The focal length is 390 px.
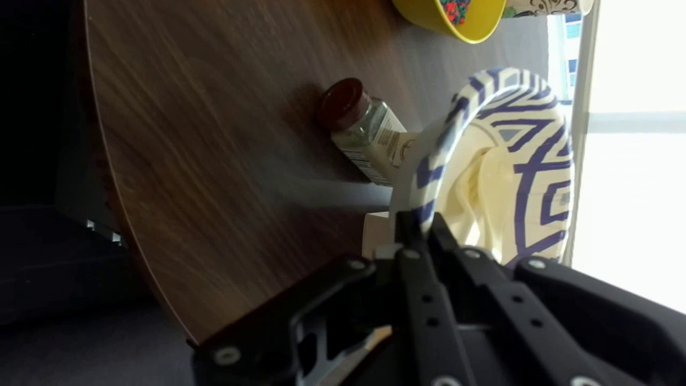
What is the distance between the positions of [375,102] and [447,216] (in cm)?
13.6

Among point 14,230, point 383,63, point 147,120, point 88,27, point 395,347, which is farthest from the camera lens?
point 14,230

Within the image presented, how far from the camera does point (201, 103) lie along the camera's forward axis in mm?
243

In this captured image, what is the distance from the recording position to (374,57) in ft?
1.19

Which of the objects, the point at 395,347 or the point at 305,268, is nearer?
the point at 395,347

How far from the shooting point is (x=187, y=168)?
241 mm

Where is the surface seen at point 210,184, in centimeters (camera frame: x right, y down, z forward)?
(-8.7, -0.6, 25.3)

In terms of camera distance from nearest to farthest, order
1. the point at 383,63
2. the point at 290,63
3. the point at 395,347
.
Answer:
the point at 395,347, the point at 290,63, the point at 383,63

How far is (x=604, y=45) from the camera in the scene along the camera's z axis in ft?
3.25

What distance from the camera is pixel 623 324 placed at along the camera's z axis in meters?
0.10

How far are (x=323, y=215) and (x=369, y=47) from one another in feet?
0.52

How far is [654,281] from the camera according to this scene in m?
0.97

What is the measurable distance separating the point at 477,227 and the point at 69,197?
3.423 feet

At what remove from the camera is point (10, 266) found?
0.95 meters

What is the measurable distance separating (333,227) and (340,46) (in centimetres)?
15.3

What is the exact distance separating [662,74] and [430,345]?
1.15m

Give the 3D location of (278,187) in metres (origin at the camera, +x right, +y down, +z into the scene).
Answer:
(-0.050, -0.005, 0.295)

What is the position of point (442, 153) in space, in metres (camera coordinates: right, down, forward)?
(0.036, -0.015, 0.146)

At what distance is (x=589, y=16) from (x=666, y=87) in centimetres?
25.0

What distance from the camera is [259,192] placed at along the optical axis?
28.3cm

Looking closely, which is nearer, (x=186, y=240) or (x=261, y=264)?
(x=186, y=240)

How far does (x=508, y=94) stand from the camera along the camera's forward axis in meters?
0.18

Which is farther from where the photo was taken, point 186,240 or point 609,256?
point 609,256
